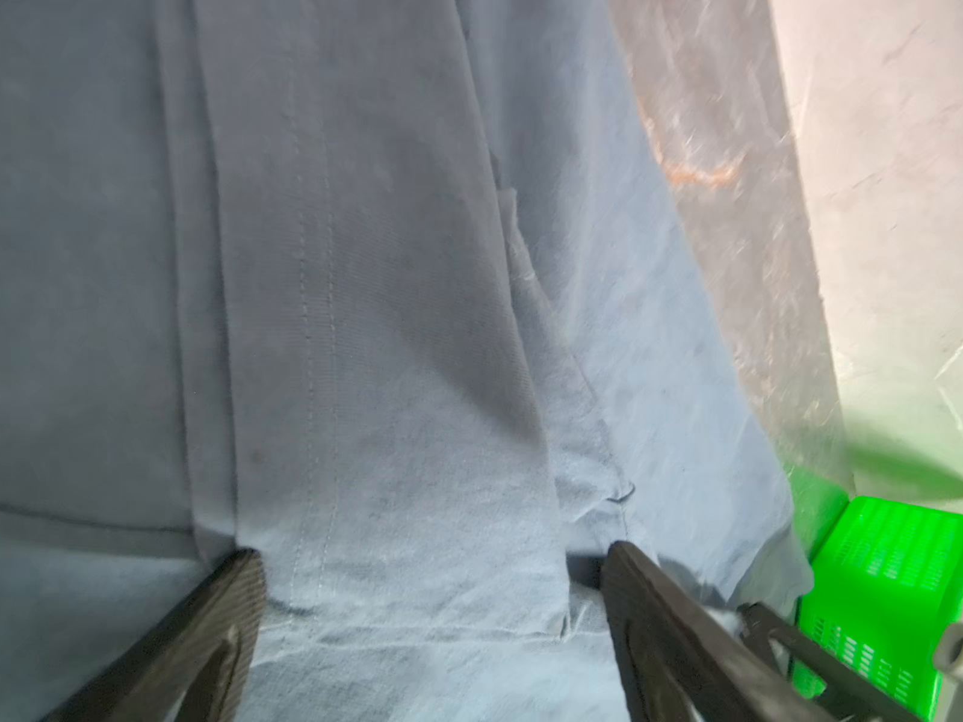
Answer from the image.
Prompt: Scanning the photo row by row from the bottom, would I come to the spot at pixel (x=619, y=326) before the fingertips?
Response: No.

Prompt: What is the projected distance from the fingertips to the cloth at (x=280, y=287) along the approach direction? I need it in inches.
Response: Around 0.9 in.

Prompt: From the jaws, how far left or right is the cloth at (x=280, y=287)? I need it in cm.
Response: Left: 3.3 cm.

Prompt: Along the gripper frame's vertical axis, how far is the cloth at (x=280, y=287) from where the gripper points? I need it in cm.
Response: Up: 5.9 cm.

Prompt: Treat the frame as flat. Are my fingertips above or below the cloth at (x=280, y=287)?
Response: Below.

